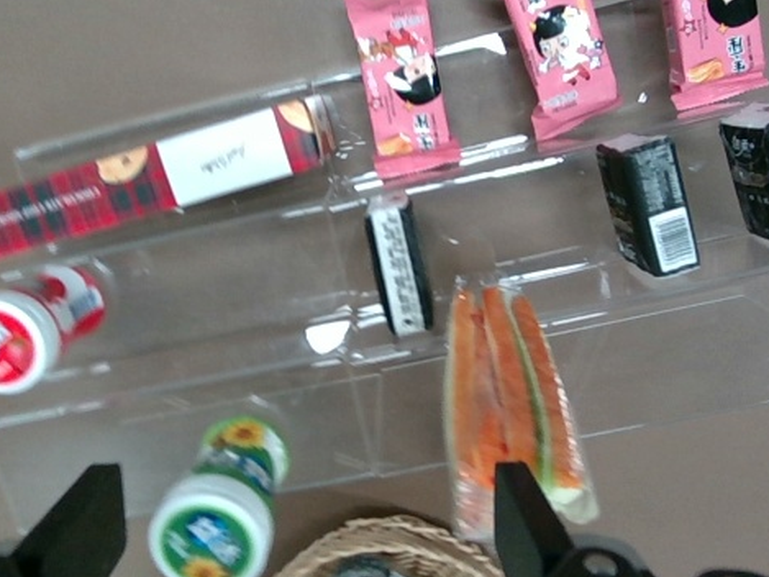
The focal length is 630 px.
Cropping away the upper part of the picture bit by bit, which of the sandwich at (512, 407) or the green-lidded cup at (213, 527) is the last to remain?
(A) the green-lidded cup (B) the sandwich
A
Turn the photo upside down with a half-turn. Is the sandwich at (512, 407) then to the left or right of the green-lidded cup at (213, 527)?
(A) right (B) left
B
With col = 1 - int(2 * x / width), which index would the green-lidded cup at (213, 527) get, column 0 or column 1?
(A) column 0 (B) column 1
B
